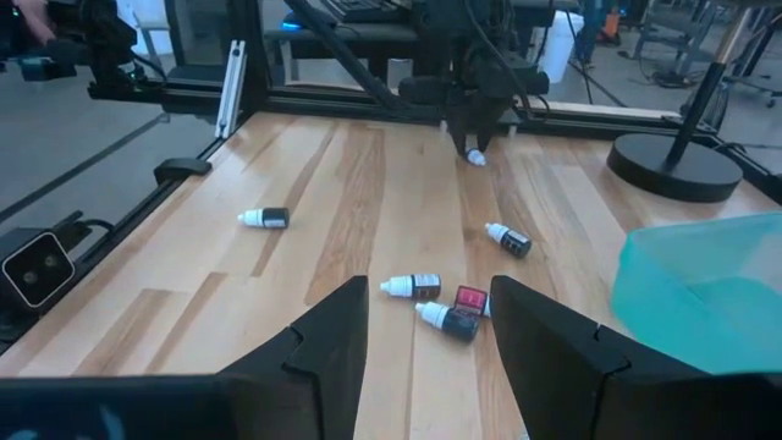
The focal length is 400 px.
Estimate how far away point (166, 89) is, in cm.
67.3
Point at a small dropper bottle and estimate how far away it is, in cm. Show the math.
Position in the image: (511, 240)
Edges: (485, 225), (528, 251)
Apparent size = sqrt((528 - 485)**2 + (251 - 225)**2) = 50 px
Actual size ~ 4.9 cm
Depth = focal length * actual size / apparent size = 400 * 4.9 / 50 = 39.2 cm
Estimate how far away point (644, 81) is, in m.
3.988
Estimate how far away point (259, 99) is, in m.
0.648
